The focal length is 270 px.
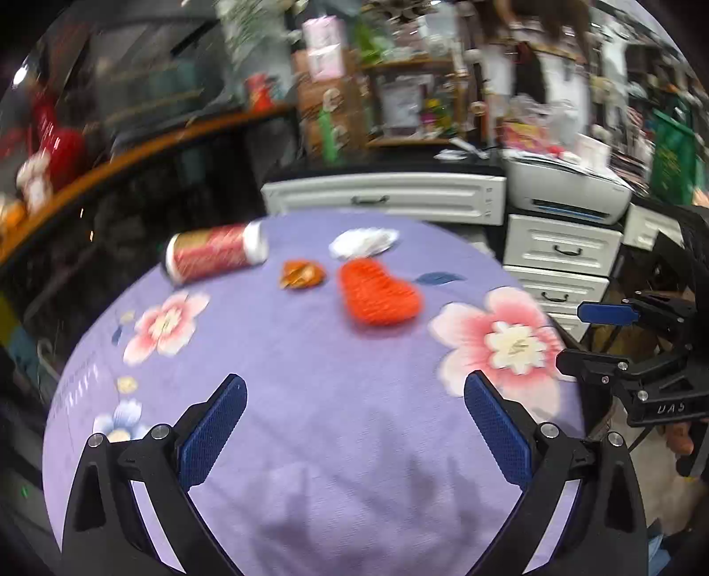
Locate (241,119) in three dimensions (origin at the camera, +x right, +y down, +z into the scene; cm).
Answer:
(-38.6, -60.0, 71.5)

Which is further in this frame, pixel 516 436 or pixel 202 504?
pixel 202 504

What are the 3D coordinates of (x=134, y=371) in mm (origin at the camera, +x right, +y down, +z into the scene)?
(-295, 99, 264)

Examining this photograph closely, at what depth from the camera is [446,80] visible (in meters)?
0.685

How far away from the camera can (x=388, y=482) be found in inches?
6.07

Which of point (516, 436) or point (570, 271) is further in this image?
point (570, 271)

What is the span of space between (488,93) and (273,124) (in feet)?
3.230

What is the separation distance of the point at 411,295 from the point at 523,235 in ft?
2.104

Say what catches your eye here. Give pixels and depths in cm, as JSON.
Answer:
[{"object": "round tabletop", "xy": [310, 421], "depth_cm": 20.2}, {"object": "gray printer", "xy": [571, 190], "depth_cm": 51.0}]

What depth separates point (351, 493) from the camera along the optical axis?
150 mm

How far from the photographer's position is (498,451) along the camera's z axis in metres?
0.073

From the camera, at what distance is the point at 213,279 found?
0.405 metres

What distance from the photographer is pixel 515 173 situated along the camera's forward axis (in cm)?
56.6

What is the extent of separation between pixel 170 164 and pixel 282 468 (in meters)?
2.054

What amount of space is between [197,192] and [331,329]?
1488mm

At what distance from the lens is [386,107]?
0.773m

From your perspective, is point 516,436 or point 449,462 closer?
point 516,436

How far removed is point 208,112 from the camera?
652 millimetres
